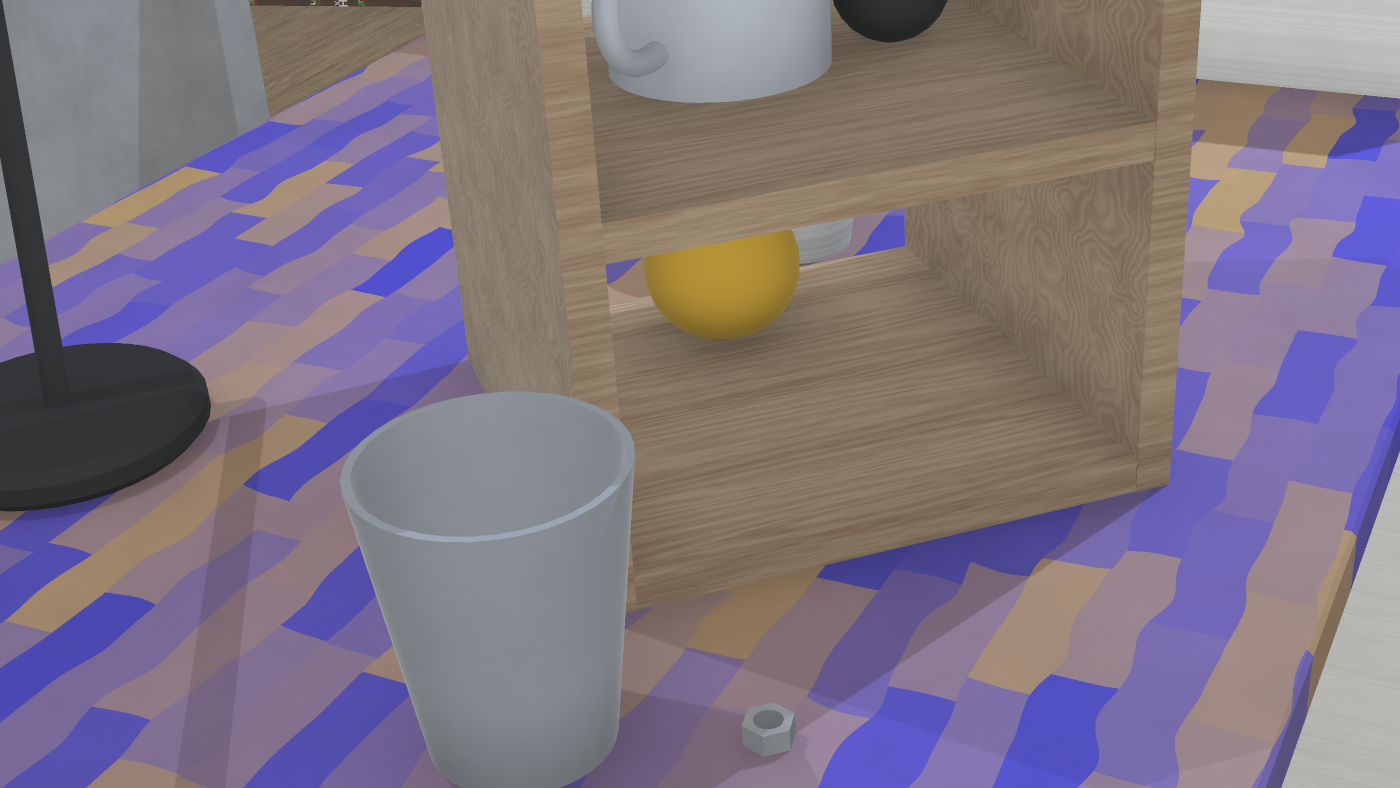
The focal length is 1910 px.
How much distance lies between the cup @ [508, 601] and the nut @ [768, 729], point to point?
about 10.9 cm

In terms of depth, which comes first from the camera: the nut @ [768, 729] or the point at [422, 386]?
the nut @ [768, 729]

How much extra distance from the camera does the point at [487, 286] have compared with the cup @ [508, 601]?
about 22.6 cm

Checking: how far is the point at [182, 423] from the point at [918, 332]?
about 32.6 cm

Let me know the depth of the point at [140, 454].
about 80.2 cm

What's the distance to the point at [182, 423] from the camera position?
about 82.2 cm

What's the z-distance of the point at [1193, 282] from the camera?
about 91.8 cm

